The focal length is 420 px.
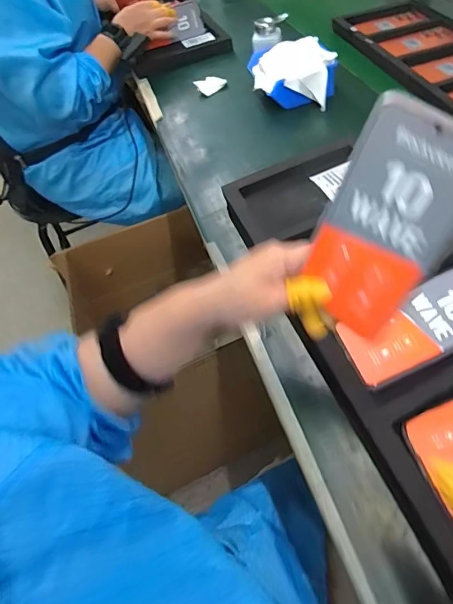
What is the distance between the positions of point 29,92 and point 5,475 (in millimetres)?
690

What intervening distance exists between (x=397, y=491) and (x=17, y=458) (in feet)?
0.906

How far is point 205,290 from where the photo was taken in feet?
1.184

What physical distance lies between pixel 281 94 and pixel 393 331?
1.529 feet

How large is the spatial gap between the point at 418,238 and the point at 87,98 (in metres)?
0.738

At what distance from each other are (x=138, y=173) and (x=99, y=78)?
0.257 meters

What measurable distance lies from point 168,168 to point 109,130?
158 mm

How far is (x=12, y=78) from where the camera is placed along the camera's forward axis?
2.226 ft

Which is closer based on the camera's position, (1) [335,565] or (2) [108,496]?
(2) [108,496]

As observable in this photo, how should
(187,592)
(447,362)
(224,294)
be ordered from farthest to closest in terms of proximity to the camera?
(447,362)
(224,294)
(187,592)

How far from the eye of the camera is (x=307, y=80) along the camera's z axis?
2.118 feet

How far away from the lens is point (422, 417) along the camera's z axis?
0.380 m

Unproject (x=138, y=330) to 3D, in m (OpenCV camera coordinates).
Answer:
(-0.072, 0.017, 0.387)

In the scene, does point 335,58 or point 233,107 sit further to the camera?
point 233,107

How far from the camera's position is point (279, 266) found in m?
0.330

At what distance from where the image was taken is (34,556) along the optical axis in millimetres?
245

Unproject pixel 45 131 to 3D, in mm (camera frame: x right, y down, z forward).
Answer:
(-386, -377, 913)

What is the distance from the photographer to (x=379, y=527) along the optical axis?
1.223 ft

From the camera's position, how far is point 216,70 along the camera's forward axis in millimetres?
797

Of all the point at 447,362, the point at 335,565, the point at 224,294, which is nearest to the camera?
the point at 224,294

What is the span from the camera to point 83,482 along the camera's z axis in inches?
10.76

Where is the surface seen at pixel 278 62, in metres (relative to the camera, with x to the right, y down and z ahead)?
(0.090, -0.430, 0.679)

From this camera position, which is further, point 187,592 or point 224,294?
point 224,294
